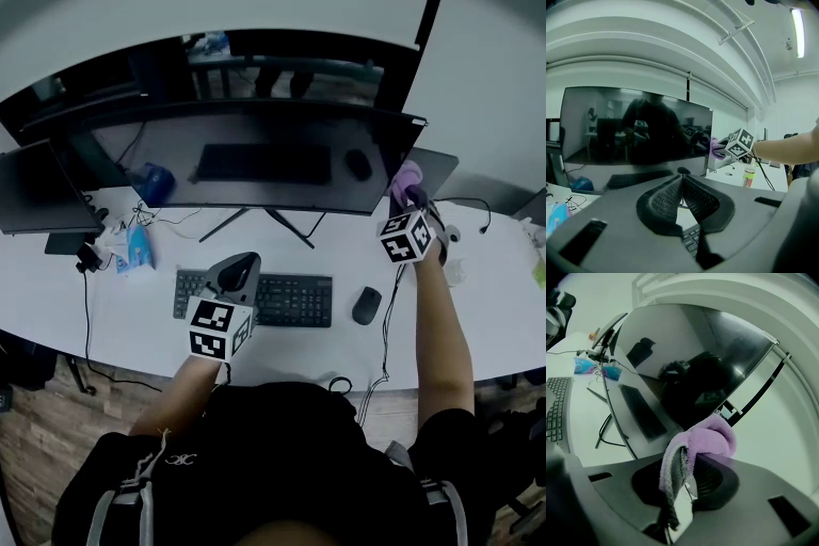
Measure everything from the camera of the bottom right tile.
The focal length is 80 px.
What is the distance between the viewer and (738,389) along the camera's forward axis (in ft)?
1.487

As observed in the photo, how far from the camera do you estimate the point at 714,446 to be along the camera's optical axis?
98mm

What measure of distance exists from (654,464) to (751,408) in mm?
589

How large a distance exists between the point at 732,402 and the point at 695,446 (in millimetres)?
495

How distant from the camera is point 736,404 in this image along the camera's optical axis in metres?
0.457

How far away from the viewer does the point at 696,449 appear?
0.090 m

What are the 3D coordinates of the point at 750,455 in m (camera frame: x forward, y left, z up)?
(0.397, -0.460, -0.314)

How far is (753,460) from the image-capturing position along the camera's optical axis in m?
0.386

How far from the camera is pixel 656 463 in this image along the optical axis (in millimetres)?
67

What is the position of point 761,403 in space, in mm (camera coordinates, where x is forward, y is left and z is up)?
(389, -503, 44)

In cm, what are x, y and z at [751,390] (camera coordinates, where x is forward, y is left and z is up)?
(41.8, -44.7, 12.9)

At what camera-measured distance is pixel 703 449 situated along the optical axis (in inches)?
3.67

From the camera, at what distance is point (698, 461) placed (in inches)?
3.27

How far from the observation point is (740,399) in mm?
447
